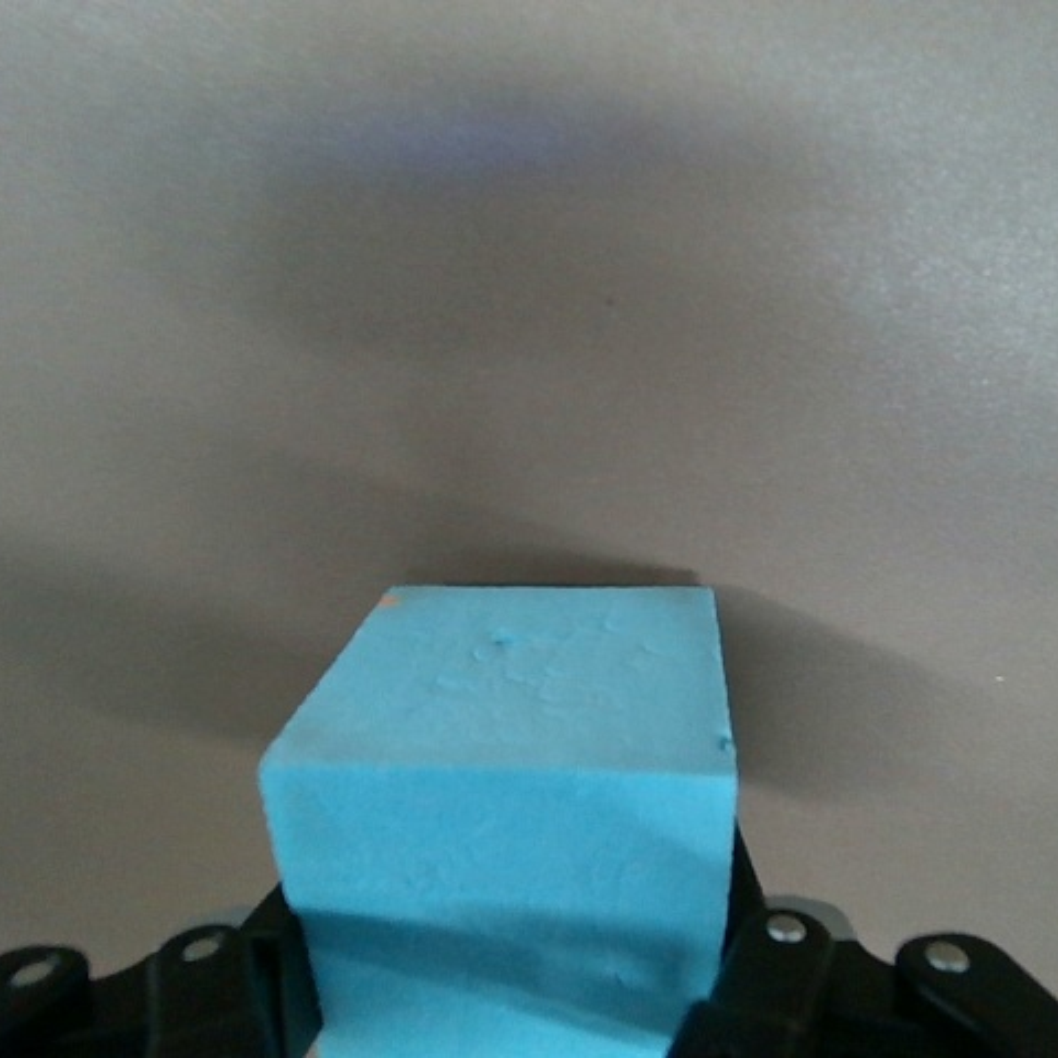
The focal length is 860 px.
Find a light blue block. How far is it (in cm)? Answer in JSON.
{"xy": [499, 792], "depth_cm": 10.7}
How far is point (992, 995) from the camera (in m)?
0.10
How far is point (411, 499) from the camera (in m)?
0.17
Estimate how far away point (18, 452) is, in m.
0.17
